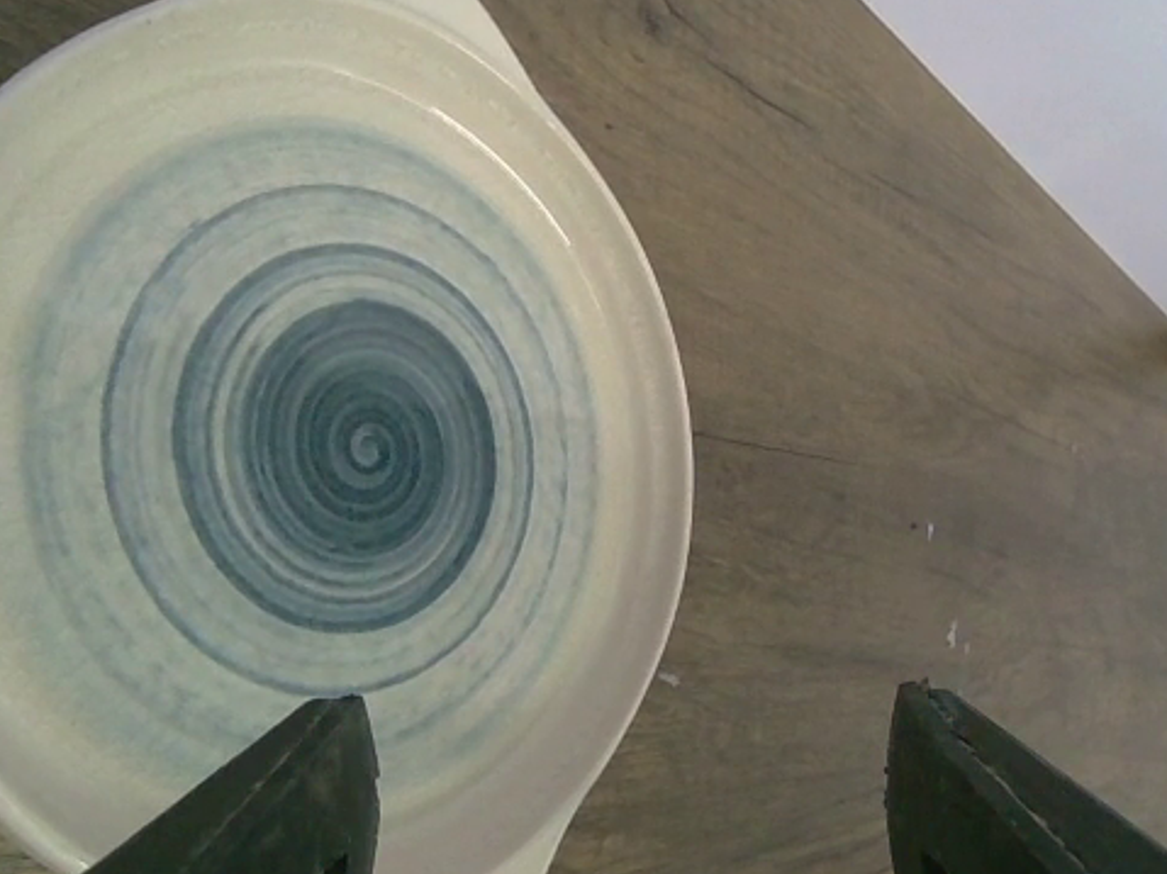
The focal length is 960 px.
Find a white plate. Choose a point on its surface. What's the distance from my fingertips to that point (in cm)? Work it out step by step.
Where the fingertips would meet: at (632, 750), depth ≈ 9.5 cm
White plate: at (261, 371), depth ≈ 18.9 cm
Forward = object depth − fingertip depth = 18.9 − 9.5 = 9.4 cm
Right of the fingertips ≈ -7.3 cm
Down from the fingertips ≈ -4.1 cm
Straight-line distance = √(forward² + right² + down²) = √(9.4² + (-7.3)² + (-4.1)²) = 12.6 cm
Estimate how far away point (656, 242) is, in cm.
30.8
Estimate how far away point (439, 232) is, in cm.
22.6
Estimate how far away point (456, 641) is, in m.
0.219
